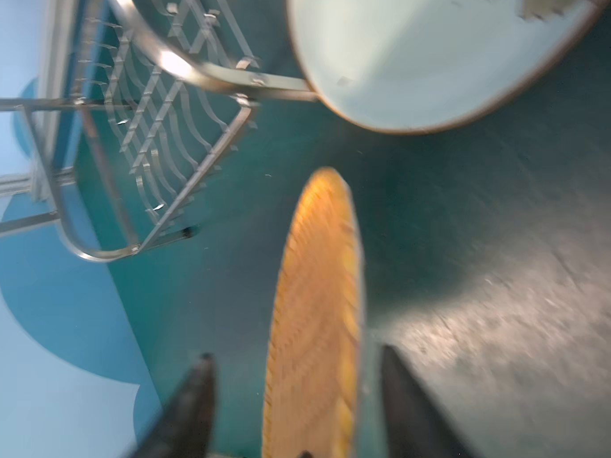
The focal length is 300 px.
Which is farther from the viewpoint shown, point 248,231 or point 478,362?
point 248,231

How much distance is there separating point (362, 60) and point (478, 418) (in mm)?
278

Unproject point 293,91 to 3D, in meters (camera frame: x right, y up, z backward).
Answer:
(-0.009, 0.102, -0.226)

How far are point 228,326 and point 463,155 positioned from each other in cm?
38.4

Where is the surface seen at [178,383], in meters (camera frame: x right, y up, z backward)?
(-0.267, -0.299, -0.646)

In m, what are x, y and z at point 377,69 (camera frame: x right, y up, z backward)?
(0.054, 0.113, -0.218)

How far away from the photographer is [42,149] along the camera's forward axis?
360 mm

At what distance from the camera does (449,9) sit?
0.182 m

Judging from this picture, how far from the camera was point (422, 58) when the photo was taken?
0.199 m

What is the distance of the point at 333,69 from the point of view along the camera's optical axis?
0.760ft

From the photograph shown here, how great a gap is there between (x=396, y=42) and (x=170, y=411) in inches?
9.17

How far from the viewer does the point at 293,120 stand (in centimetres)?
28.6

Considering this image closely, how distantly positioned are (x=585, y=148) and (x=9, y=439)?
0.949m

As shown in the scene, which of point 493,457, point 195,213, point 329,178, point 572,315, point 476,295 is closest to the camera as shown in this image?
point 329,178

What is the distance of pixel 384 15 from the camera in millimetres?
205

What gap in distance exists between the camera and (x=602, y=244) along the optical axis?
18.1 centimetres

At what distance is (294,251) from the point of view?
0.657 ft

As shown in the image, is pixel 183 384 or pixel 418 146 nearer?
pixel 183 384

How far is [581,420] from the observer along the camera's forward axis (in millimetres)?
216

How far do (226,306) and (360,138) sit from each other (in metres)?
0.311

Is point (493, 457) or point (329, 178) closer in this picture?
point (329, 178)

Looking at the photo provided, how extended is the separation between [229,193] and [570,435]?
35.6 centimetres

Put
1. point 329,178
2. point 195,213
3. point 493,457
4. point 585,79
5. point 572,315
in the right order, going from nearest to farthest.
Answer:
point 329,178
point 585,79
point 572,315
point 493,457
point 195,213
